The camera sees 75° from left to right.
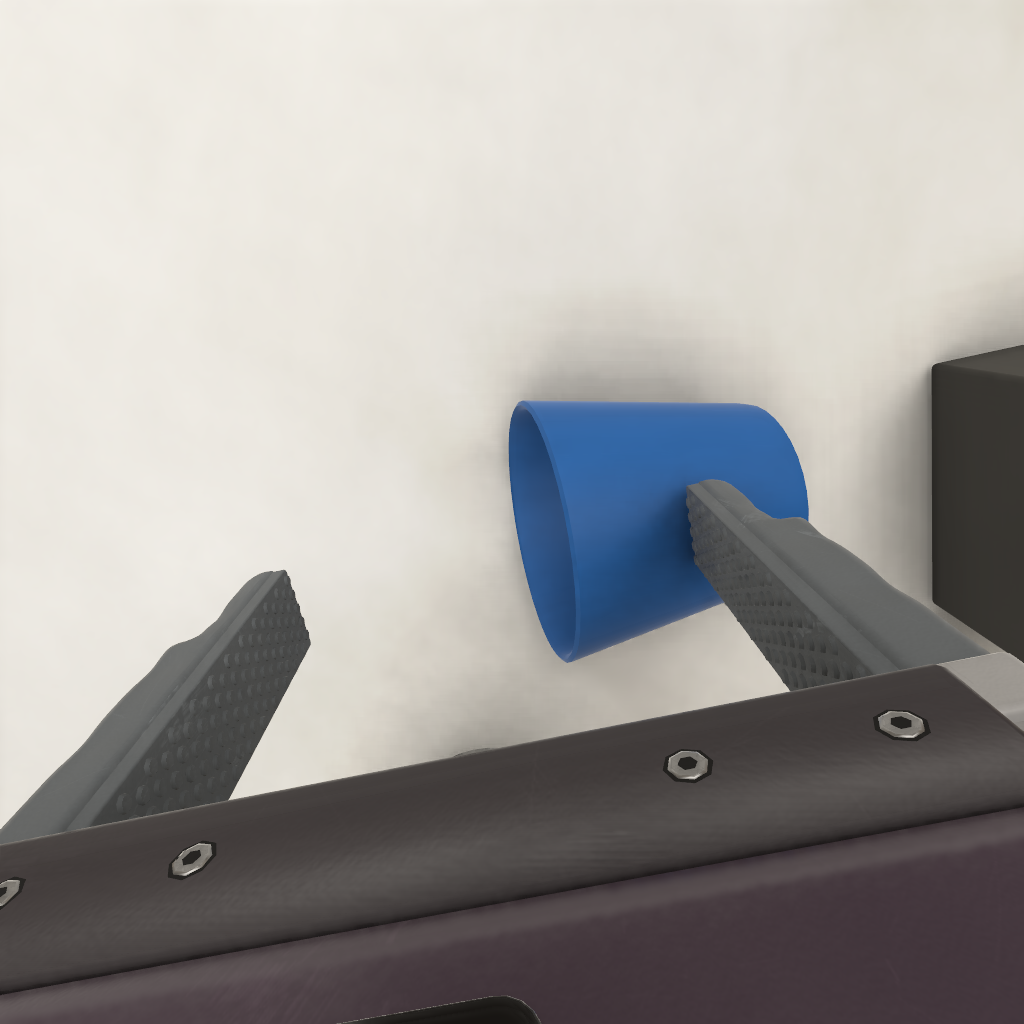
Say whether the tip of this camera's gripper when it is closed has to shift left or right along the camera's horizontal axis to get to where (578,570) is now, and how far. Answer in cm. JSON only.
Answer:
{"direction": "right", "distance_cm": 2.3}

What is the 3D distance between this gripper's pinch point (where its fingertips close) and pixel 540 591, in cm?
6.5

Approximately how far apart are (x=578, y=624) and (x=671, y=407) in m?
0.07

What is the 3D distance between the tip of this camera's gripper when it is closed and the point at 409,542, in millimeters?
79

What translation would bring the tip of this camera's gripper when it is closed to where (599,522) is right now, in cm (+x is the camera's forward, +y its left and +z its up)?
(-0.9, -2.8, 1.2)

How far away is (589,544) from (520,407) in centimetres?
5.7

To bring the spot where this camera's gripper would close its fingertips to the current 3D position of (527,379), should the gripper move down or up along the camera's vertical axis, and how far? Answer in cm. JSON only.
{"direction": "up", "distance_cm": 6.3}

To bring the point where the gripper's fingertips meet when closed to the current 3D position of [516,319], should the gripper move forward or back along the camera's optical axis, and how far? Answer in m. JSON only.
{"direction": "forward", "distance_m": 0.048}

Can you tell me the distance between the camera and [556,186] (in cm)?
22.0

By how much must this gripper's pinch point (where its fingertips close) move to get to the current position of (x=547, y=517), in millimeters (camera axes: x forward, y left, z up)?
(68, -19, 13)

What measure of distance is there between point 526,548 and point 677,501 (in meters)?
0.08

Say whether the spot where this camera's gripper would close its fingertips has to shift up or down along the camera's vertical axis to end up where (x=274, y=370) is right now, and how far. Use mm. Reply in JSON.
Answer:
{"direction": "up", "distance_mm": 65}

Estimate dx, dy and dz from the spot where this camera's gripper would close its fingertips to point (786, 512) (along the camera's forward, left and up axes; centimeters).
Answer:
(0.9, -8.5, 1.5)

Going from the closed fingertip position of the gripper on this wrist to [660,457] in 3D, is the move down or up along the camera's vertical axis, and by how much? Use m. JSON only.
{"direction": "up", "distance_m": 0.030}

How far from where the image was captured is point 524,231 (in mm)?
224

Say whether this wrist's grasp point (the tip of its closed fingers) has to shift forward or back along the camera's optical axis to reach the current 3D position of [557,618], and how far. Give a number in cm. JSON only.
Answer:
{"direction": "forward", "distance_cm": 5.2}

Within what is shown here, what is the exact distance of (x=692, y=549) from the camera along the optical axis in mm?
186

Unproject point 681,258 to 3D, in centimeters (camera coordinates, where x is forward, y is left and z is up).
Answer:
(23.0, -5.8, 8.7)

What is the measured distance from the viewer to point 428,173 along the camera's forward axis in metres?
0.22

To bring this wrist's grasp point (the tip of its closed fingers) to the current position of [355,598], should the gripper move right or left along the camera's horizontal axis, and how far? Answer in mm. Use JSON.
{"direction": "left", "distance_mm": 56}
